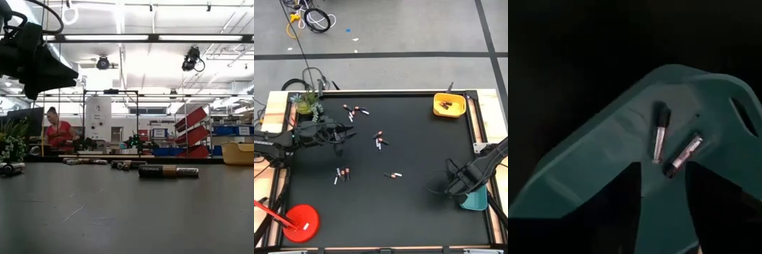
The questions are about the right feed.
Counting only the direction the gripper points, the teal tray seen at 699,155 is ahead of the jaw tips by 5.9 cm.
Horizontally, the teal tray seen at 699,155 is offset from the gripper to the right.
